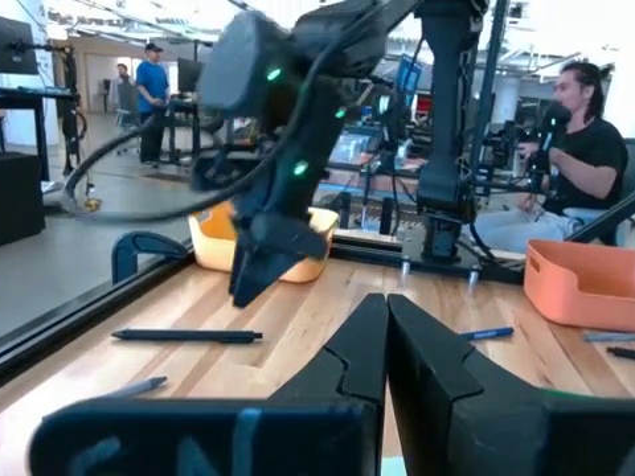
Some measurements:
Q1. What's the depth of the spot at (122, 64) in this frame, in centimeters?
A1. 449.4

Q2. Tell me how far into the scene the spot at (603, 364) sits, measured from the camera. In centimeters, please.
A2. 43.8

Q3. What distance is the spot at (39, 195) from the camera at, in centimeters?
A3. 330.5

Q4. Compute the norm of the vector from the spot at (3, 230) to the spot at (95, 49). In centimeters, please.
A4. 236.5

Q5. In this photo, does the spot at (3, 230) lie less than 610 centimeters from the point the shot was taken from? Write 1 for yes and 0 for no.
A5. 1

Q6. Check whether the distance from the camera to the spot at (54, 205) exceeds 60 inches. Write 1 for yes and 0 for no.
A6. 1

